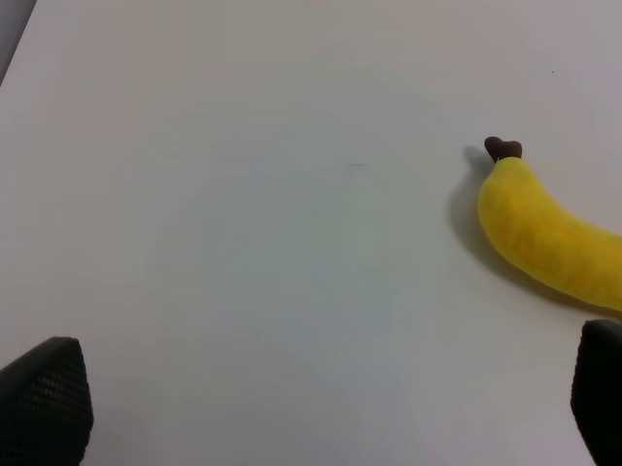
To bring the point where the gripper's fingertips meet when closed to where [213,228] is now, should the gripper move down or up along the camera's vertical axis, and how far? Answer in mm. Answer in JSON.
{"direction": "up", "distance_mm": 32}

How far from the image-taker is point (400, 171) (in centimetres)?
45.2

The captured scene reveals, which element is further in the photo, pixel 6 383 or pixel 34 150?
pixel 34 150

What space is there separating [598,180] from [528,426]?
20.4cm

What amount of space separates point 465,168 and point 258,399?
233 mm

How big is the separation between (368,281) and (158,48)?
0.285 metres

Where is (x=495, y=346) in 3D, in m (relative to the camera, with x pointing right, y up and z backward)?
(0.115, -0.071, -0.378)

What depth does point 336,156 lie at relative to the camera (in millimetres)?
459

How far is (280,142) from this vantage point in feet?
1.527

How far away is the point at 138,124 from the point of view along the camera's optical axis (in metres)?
0.471

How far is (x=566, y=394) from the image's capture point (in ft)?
1.188

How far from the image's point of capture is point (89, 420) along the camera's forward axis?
0.390 ft

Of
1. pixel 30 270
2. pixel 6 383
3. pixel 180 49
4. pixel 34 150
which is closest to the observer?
pixel 6 383

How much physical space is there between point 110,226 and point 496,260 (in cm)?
27.0

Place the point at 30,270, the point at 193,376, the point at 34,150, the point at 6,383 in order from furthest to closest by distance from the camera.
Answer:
the point at 34,150 → the point at 30,270 → the point at 193,376 → the point at 6,383

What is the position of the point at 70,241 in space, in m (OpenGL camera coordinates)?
(-0.167, -0.005, -0.411)

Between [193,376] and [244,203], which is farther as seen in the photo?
[244,203]

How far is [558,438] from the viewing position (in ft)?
1.142

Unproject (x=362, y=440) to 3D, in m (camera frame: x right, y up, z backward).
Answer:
(0.028, -0.119, -0.344)

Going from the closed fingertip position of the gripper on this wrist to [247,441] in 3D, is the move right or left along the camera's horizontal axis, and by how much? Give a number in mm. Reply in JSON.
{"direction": "left", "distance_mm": 42}

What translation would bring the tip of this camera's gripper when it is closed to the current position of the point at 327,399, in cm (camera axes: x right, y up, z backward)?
(0.4, -7.1, -23.7)

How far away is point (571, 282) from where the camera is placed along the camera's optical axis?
1.222ft

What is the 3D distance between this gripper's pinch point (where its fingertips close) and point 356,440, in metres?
0.243

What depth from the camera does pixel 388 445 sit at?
34.3 cm

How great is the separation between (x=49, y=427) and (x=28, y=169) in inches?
15.27

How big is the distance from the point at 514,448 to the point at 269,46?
374 mm

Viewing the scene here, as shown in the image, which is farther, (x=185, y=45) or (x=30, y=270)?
(x=185, y=45)
